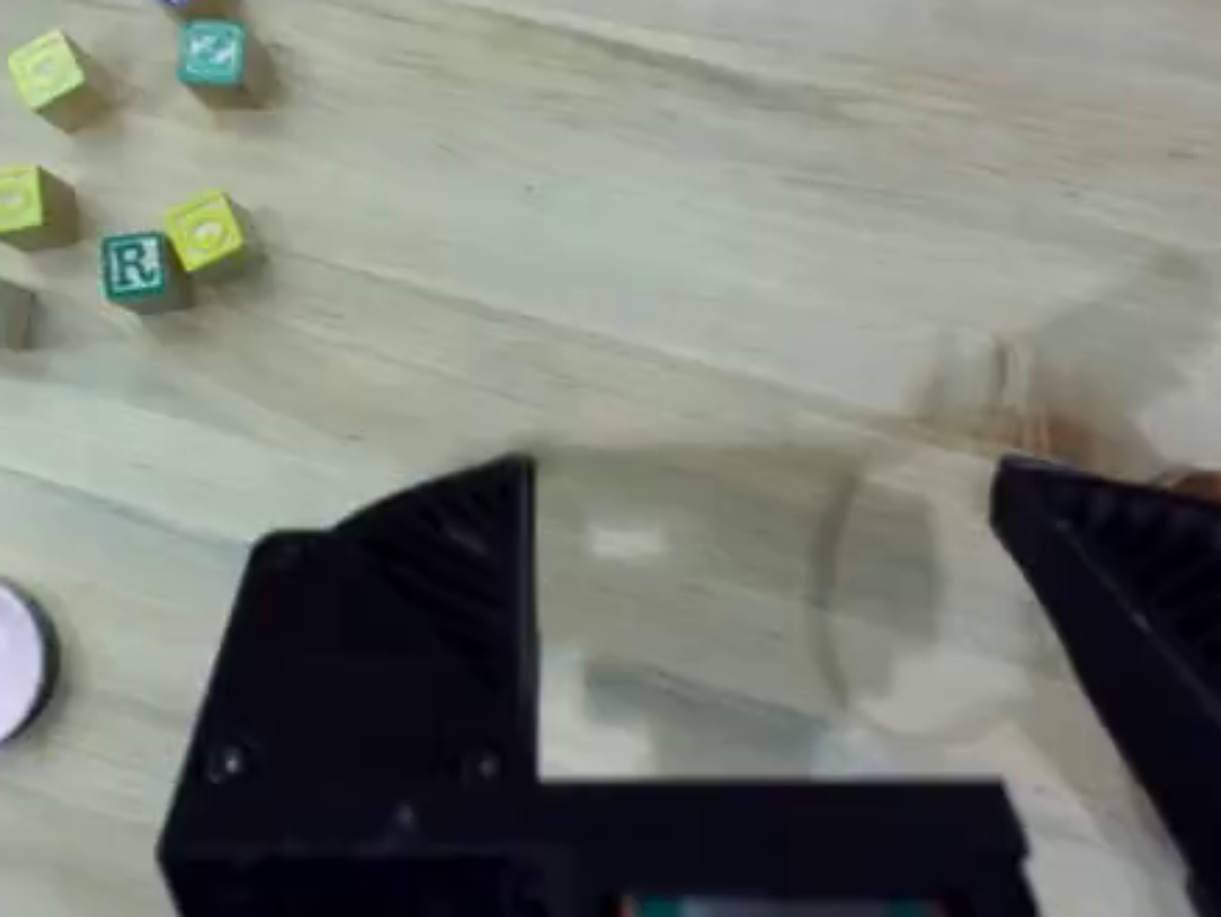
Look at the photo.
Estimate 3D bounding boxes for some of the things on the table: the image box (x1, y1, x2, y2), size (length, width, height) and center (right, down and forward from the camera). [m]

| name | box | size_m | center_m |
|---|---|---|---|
| plain wooden block | [100, 231, 192, 315] | [0.033, 0.031, 0.033] | [-0.213, -0.085, 0.461] |
| yellow letter block | [167, 190, 251, 279] | [0.036, 0.033, 0.033] | [-0.182, -0.101, 0.462] |
| yellow letter block | [8, 31, 103, 131] | [0.034, 0.032, 0.034] | [-0.263, -0.181, 0.470] |

